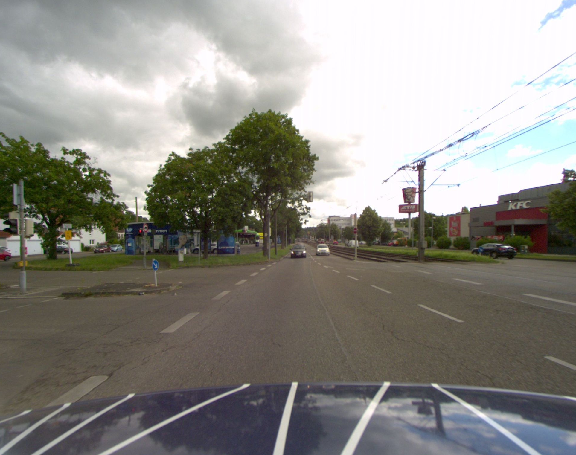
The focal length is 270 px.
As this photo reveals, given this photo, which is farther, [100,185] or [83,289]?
[100,185]

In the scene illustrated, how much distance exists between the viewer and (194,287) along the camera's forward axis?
1140 centimetres

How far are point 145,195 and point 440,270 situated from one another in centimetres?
2120

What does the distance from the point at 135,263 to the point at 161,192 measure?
6.98 m

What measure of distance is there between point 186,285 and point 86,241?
6698 cm

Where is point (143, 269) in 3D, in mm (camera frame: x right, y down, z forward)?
(-9995, 2950, 18933)

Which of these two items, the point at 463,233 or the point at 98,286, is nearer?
the point at 98,286

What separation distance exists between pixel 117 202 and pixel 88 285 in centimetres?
1806

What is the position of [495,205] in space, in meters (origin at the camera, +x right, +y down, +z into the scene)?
(34.86, -3.63, 45.22)

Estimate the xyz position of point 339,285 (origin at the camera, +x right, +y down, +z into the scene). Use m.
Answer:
(2.08, 2.34, 10.74)

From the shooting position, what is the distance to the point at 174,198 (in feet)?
64.1

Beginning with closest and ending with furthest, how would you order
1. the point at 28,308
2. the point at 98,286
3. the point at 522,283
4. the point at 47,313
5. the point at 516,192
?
the point at 47,313
the point at 28,308
the point at 522,283
the point at 98,286
the point at 516,192

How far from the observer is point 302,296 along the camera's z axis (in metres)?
8.83

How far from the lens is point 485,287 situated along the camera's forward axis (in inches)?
353

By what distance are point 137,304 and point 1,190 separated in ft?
67.7

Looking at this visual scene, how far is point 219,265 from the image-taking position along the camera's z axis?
21030mm

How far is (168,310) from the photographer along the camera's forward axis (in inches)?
290

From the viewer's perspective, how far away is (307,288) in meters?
10.2

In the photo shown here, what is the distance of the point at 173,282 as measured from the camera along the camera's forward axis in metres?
13.3

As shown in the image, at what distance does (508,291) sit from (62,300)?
1448 centimetres

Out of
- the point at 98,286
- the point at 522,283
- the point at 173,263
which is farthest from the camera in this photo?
the point at 173,263

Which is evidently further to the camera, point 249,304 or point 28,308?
point 28,308

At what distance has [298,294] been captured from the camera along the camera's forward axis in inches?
350
